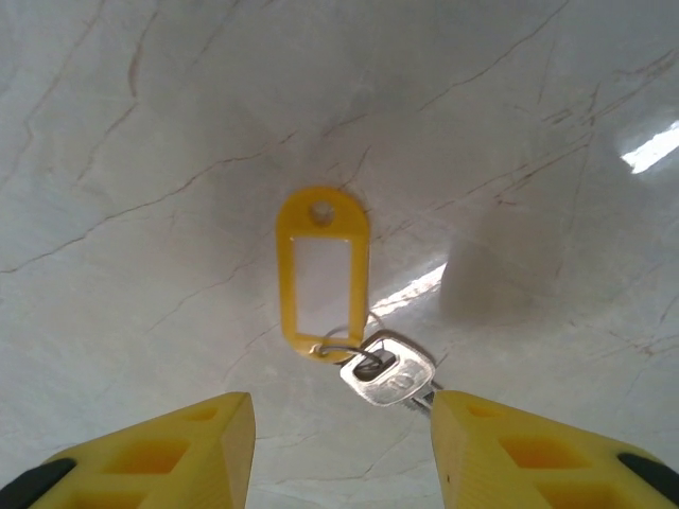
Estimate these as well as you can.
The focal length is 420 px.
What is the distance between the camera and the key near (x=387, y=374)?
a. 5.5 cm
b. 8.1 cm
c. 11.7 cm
c. 11.7 cm
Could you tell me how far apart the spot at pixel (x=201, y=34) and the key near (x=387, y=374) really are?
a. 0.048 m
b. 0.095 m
b. 0.095 m
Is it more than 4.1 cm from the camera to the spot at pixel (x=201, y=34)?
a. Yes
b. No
a. Yes
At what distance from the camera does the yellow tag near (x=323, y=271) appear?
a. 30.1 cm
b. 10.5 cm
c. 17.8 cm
b. 10.5 cm
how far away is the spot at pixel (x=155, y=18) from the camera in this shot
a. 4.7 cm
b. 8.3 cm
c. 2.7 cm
b. 8.3 cm
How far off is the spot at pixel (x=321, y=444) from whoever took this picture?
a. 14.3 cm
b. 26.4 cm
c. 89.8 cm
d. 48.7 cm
a. 14.3 cm
